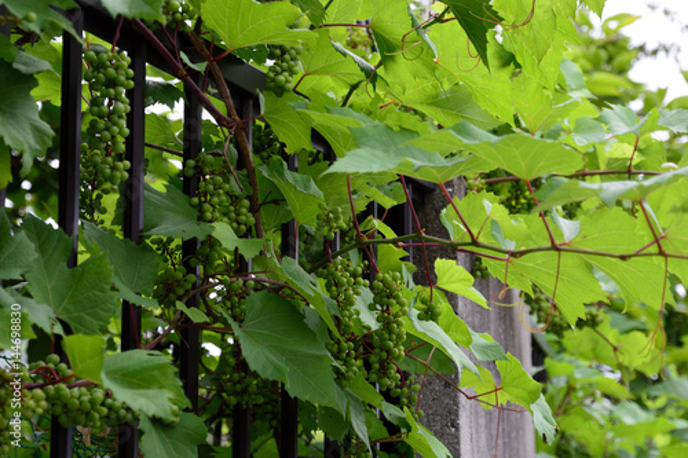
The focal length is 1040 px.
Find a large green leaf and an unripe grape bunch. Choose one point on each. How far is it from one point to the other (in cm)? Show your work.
Large green leaf: at (527, 156), depth ≈ 98.8 cm
Unripe grape bunch: at (105, 125), depth ≈ 100.2 cm
Offset across the image ≈ 40.5 cm
Depth offset = 100.2 − 98.8 = 1.4 cm
Total distance = √(offset across the image² + depth offset²) = √(40.5² + 1.4²) = 40.5 cm
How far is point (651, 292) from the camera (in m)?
1.160
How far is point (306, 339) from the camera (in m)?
1.122
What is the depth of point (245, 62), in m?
1.235
